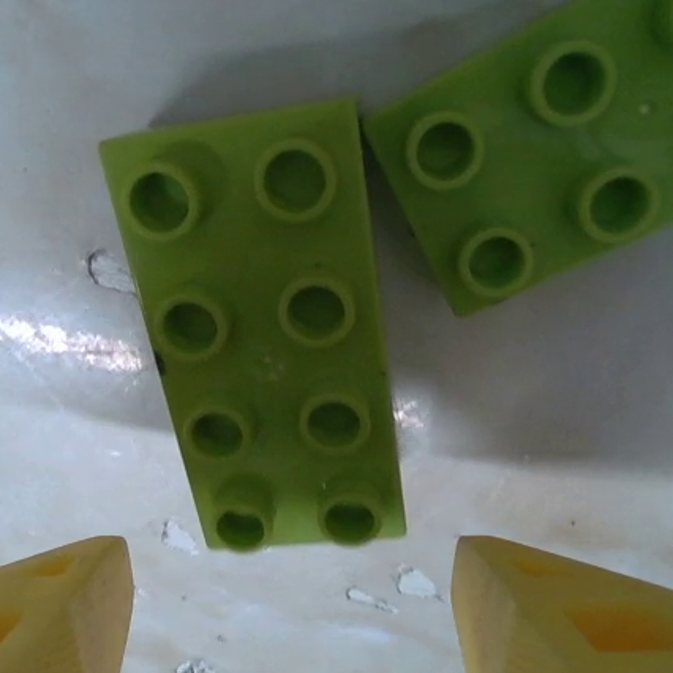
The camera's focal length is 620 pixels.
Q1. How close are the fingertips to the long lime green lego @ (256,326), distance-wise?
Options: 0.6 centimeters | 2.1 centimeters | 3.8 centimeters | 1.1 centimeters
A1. 3.8 centimeters

